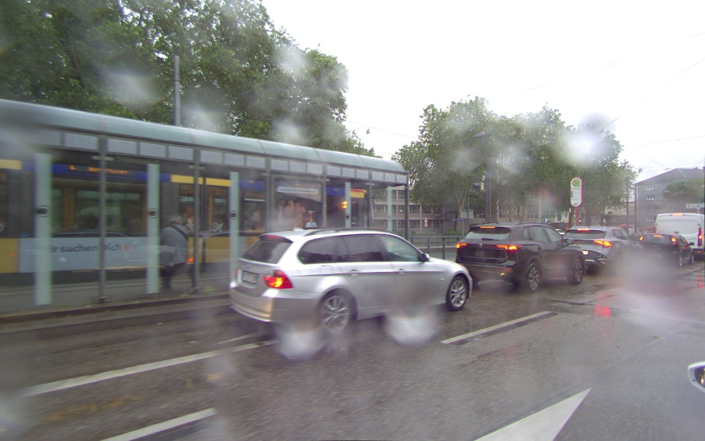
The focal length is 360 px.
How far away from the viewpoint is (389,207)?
9477 millimetres

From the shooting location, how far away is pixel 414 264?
19.3 feet

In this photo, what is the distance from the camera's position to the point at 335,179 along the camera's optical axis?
34.2 ft

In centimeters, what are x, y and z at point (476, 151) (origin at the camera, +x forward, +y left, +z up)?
(5313, -1786, 1009)

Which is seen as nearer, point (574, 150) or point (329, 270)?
point (329, 270)

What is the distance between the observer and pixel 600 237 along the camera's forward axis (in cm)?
1215

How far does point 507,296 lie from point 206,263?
287 inches

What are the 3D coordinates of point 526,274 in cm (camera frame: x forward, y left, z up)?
(858, -407, -118)

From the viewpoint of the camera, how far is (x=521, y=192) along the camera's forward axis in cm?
5359

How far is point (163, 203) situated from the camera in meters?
8.69

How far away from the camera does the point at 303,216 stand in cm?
788

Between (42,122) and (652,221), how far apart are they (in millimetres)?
26241

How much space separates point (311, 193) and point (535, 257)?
5536 mm

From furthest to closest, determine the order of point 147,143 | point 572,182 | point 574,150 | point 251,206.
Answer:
point 574,150 → point 572,182 → point 251,206 → point 147,143

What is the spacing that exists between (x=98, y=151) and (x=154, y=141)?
0.79 meters

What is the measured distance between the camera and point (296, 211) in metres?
7.72

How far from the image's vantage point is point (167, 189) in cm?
874

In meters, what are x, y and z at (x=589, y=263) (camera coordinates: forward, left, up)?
(12.51, -8.11, -1.35)

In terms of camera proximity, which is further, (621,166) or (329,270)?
(621,166)

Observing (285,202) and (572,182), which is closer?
(285,202)

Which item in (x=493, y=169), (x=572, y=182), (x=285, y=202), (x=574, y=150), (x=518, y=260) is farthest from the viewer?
(x=493, y=169)

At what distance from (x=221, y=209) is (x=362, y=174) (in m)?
3.88

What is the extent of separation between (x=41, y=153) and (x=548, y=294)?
31.5 feet
